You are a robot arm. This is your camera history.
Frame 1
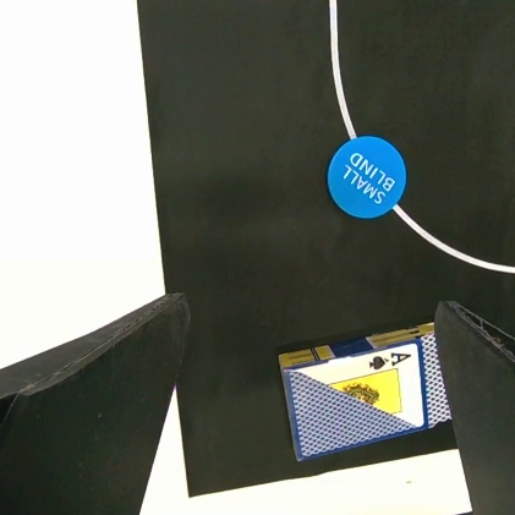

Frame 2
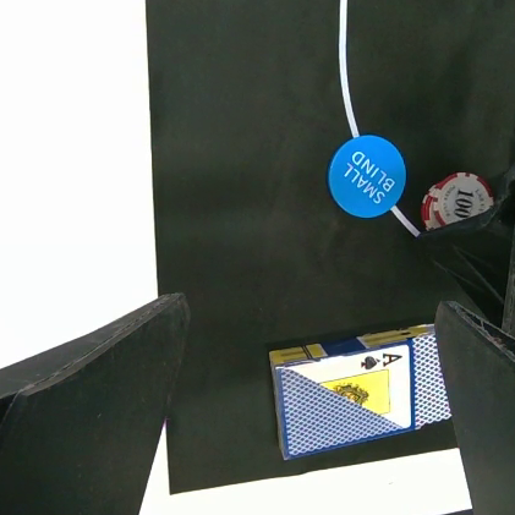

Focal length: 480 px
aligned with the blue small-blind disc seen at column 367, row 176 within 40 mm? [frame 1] no
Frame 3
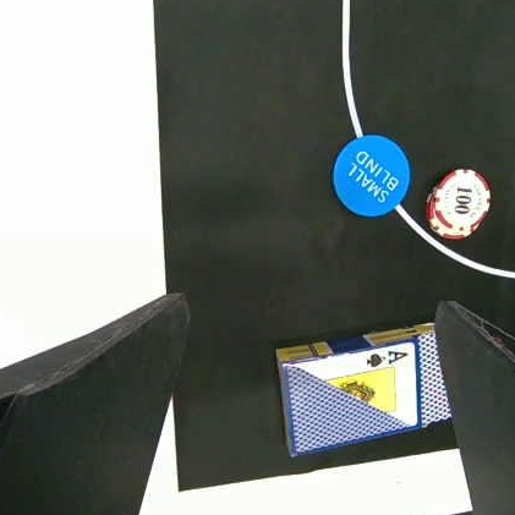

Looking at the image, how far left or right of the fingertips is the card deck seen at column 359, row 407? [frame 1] 26 mm right
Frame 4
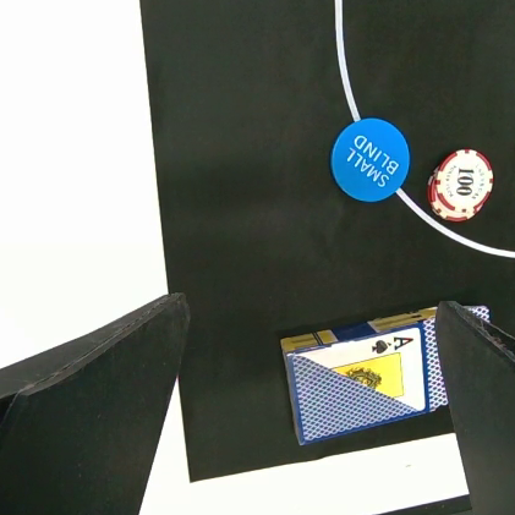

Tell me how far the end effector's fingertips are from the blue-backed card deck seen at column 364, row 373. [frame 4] 167 mm
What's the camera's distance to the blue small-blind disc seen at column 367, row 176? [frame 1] 297 mm
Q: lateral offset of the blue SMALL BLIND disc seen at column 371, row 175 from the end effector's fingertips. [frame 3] 31 mm right
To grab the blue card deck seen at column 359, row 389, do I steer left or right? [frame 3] right
